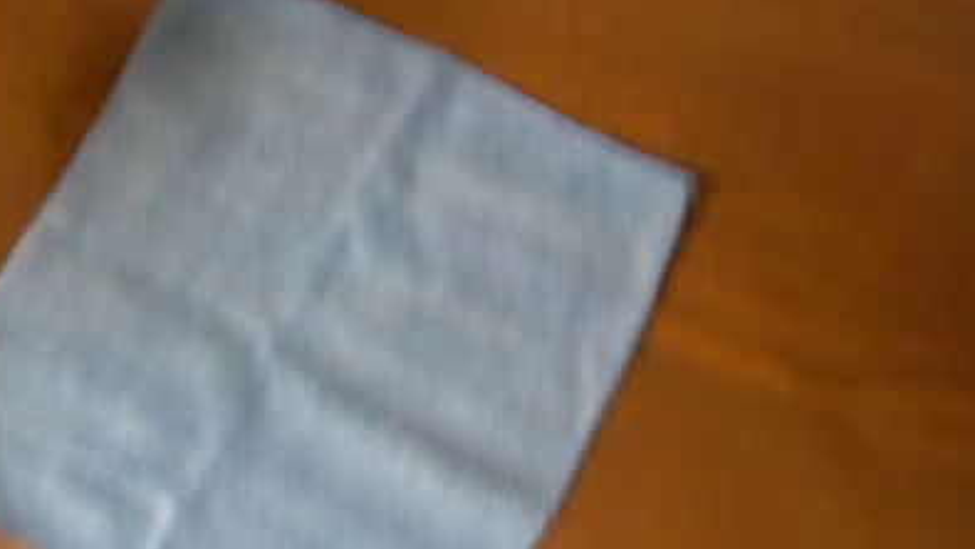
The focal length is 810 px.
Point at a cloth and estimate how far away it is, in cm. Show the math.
Location: (261, 399)
Edges: (58, 187), (568, 482)
Apparent size = sqrt((568 - 58)**2 + (482 - 187)**2) = 589 px
Physical size ~ 29.5 cm
Depth = focal length * physical size / apparent size = 810 * 29.5 / 589 = 40.6 cm
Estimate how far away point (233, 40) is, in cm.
40.9
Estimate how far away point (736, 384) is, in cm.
37.4
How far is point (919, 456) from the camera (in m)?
0.37
